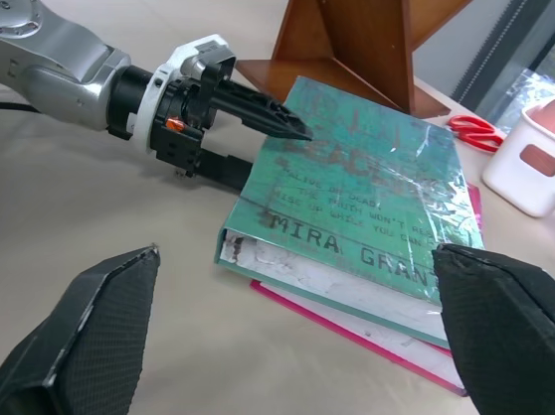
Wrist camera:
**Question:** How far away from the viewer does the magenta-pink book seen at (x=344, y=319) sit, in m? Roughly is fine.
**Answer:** Around 0.25 m

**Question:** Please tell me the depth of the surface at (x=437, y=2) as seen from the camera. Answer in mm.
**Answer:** Around 433 mm

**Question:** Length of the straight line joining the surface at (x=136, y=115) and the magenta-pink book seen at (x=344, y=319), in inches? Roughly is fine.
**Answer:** Around 7 in

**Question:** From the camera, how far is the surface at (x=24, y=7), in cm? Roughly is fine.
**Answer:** Around 23 cm

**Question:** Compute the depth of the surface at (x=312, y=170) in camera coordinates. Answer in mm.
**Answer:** Around 279 mm

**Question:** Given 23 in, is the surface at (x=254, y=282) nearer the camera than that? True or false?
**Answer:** True

